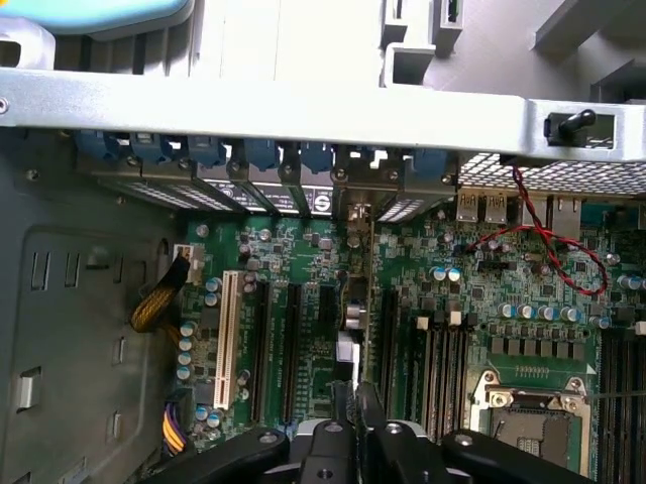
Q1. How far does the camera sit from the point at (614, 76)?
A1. Roughly 259 mm.

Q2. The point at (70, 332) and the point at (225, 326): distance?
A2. Roughly 97 mm.

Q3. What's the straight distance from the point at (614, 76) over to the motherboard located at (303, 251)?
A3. Roughly 236 mm.

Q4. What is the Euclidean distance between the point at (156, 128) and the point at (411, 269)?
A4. Roughly 189 mm.

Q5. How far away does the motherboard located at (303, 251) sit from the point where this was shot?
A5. Roughly 264 mm.

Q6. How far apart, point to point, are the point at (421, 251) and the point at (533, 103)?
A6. Roughly 156 mm.

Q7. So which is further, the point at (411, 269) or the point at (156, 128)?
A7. The point at (411, 269).

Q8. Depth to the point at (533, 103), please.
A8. Roughly 113 mm.

